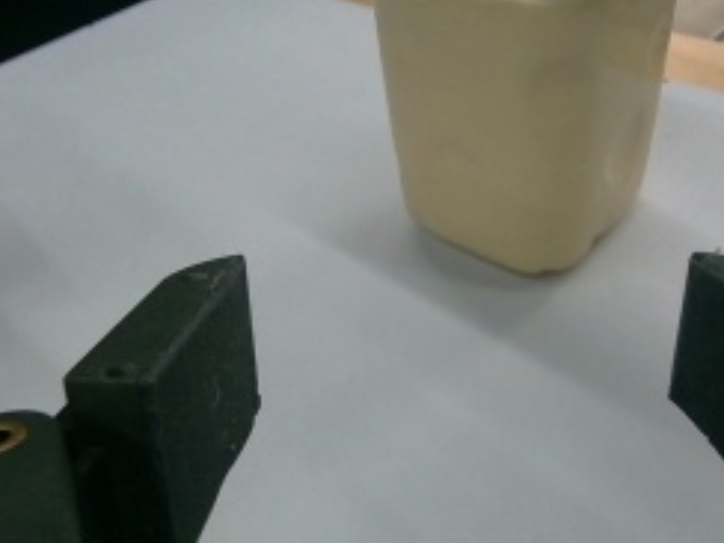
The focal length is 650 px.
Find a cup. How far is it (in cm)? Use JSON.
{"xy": [526, 120], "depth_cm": 19.9}
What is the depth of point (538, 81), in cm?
18.9
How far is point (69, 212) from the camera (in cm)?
32.1
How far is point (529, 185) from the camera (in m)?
0.217
